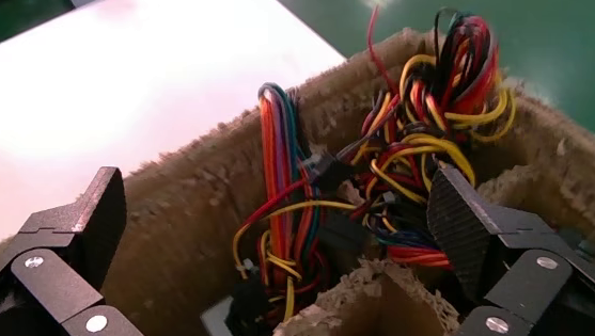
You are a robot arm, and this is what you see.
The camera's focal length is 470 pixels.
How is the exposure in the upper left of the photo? It is very bright and looks washed out.
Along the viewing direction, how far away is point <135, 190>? 23.8 cm
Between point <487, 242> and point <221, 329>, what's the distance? 21.8 cm
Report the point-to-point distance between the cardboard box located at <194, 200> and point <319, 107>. 8.8 cm
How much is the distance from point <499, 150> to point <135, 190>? 19.0 cm
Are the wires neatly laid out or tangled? Mostly tangled, partly bundled
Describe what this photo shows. Two black gripper fingers reach over a rough-edged brown container holding bundles of red, yellow, black and other coloured wires. A bright white surface lies to the upper left, and a green surface is visible behind.
